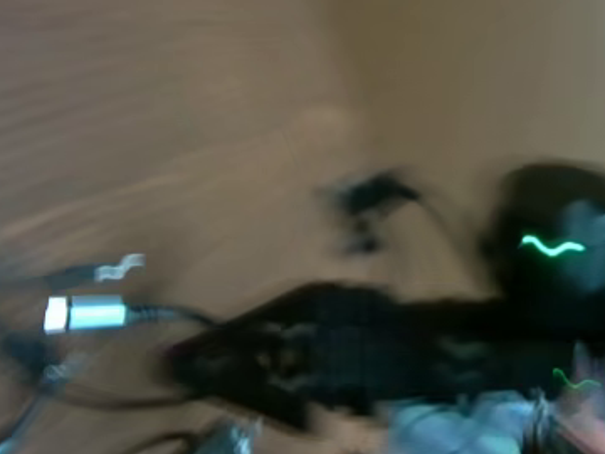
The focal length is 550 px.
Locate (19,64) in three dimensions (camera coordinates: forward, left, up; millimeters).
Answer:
(389, 179, 104)

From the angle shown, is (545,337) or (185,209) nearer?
(545,337)

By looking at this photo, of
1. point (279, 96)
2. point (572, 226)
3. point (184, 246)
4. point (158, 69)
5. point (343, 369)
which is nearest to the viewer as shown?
point (572, 226)

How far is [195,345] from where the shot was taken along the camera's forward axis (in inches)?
10.05

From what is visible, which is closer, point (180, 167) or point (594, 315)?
point (594, 315)

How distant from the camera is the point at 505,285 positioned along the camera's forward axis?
241mm

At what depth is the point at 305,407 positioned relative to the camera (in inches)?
9.26

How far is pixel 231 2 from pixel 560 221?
55.5cm

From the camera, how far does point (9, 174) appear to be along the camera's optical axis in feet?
1.179

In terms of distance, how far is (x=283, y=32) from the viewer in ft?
2.566

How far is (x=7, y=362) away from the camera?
0.324 metres

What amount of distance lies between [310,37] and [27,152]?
573mm

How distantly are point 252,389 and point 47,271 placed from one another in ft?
0.601

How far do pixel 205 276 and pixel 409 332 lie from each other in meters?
0.267

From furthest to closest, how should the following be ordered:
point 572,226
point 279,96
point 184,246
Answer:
1. point 279,96
2. point 184,246
3. point 572,226

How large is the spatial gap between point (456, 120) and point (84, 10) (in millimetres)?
552

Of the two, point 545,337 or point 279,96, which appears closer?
point 545,337

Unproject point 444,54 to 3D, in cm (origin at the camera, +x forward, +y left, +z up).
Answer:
(80.9, -21.4, 25.8)

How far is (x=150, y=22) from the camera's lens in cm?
52.4

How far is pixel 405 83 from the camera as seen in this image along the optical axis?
2.767 ft

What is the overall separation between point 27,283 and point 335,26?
64.9 centimetres

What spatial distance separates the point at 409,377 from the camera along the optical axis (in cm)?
25.7

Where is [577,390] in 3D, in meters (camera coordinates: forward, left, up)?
(0.251, -0.137, -0.082)
